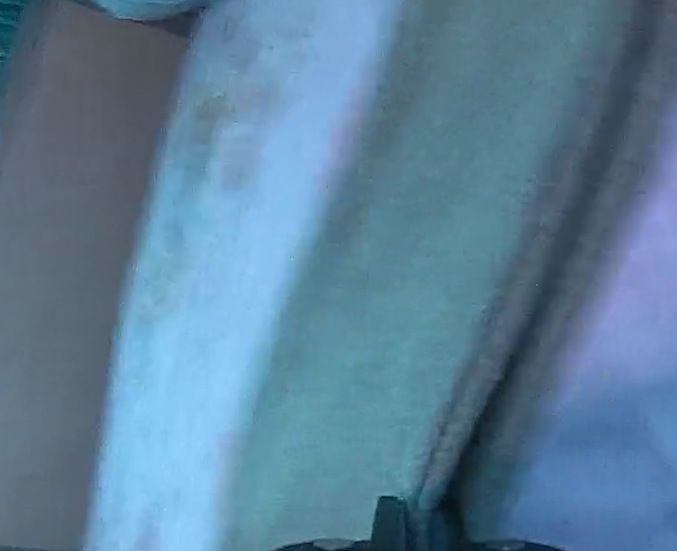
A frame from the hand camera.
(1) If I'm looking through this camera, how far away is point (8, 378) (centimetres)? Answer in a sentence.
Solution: The distance from the camera to point (8, 378) is 180.2 cm.
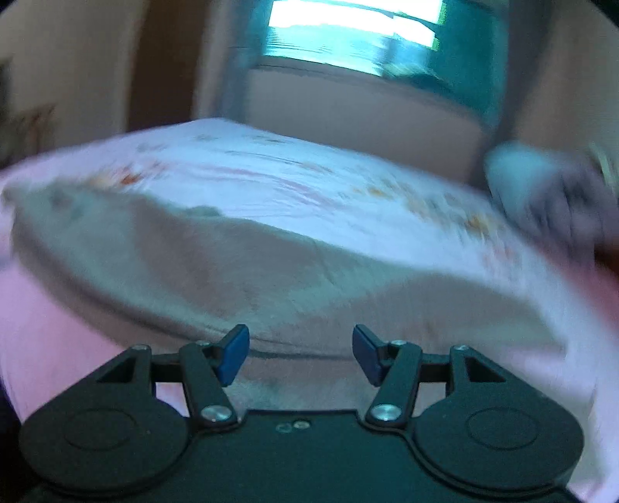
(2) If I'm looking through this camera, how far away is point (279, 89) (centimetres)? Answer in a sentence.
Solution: The distance from the camera to point (279, 89) is 165.6 cm.
